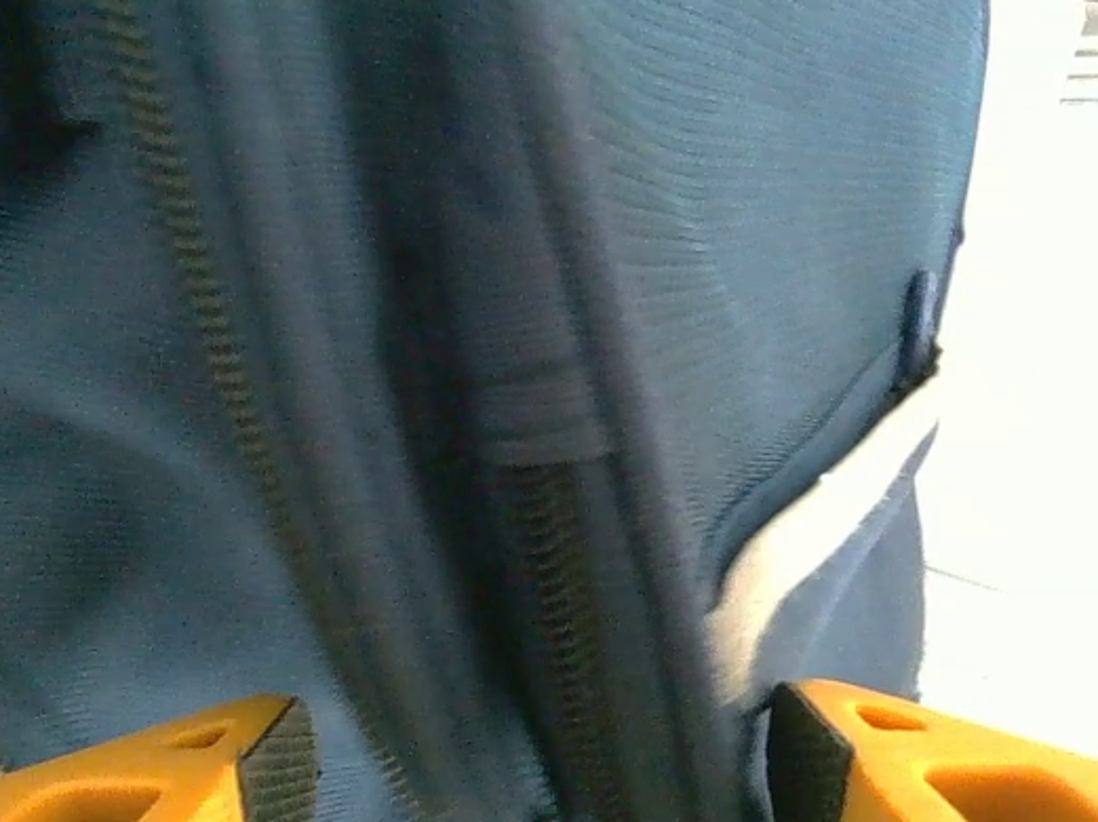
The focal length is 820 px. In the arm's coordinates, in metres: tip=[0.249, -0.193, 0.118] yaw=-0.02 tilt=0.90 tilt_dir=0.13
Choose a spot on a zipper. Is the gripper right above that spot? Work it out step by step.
Zipper: at (557, 557)
Going straight down, the gripper lands at: (533, 722)
Offset right in the image ≈ 0.003 m
Offset up in the image ≈ 0.020 m
Image right, in the arm's axes = (cos(yaw), sin(yaw)) = (cos(-0.02), sin(-0.02)) = (1.000, -0.020)
Image up, in the arm's axes = (-sin(yaw), cos(yaw)) = (0.020, 1.000)
Move = offset right * image right + offset up * image up = 0.003 * (1.000, -0.020) + 0.020 * (0.020, 1.000) = (0.003, 0.020) m
Target = tip + move = (0.249, -0.193) + (0.003, 0.020) = (0.252, -0.173) m
Distance to move = sqrt(0.003^2 + 0.020^2) = 0.02022 m
Lined up (within 0.02 m)? 0.02022 >= 0.02, so no
